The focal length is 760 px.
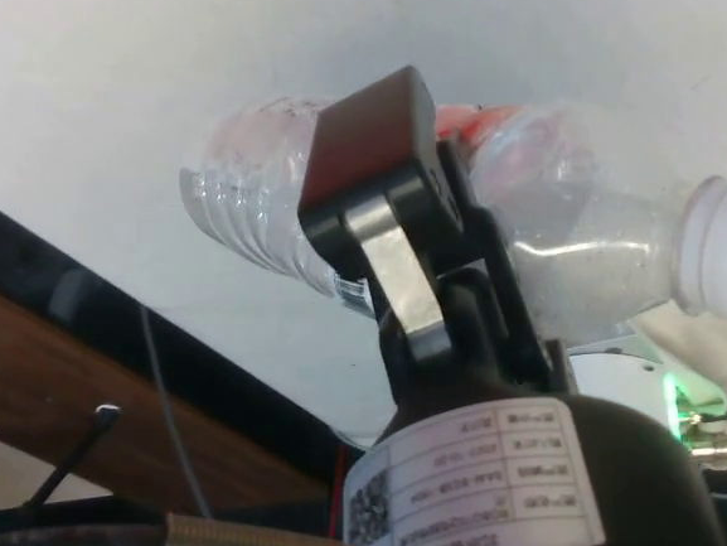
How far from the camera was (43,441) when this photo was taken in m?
1.182

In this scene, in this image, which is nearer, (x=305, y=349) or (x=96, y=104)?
(x=96, y=104)

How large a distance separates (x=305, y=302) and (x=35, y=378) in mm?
480

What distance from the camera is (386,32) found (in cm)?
45.8

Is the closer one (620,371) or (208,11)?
(208,11)

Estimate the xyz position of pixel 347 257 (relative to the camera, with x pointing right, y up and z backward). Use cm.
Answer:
(-0.4, 0.4, -19.2)

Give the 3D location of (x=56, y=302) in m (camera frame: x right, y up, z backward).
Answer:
(-0.355, -0.034, -0.886)

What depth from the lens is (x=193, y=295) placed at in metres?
0.721

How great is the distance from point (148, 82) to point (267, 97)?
0.079 m

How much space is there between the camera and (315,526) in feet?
4.120

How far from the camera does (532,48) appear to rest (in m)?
0.457

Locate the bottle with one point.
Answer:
(256,189)

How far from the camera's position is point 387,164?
7.15 inches

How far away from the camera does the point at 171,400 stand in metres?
1.023

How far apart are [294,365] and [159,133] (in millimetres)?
340

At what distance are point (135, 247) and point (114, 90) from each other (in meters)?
0.182

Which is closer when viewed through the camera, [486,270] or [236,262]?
[486,270]

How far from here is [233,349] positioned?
0.801m
